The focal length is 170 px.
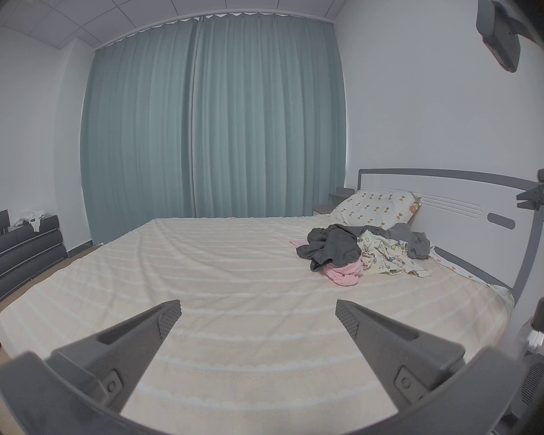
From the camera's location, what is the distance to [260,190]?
1700 mm

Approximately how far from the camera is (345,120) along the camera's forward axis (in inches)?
65.06

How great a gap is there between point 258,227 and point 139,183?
147.0 cm

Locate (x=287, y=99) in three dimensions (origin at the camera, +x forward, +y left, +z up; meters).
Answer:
(1.524, -0.182, 1.233)

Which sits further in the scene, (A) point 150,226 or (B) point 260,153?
(B) point 260,153

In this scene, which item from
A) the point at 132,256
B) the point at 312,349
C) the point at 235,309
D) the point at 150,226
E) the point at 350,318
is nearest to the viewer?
the point at 350,318

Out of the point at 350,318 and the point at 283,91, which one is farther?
the point at 283,91

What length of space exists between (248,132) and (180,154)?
0.736m

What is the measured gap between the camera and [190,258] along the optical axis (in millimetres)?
669

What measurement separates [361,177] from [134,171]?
2381mm

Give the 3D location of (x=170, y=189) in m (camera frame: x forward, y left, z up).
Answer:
(1.539, 1.056, 0.303)

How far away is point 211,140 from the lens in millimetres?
1516

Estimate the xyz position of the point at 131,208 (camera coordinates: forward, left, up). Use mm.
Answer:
(1520, 1620, 114)

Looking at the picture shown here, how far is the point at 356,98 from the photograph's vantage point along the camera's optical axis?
4.572ft

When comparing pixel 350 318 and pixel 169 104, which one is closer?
pixel 350 318

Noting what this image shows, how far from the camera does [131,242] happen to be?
30.81 inches

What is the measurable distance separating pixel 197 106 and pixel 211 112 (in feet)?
0.542

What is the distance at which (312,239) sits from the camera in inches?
30.53

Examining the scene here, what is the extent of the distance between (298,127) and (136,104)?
72.17 inches

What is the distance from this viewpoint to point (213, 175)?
160.3cm

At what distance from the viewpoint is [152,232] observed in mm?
971

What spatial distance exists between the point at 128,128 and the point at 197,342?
2180 mm

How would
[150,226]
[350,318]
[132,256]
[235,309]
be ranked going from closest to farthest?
[350,318] < [235,309] < [132,256] < [150,226]
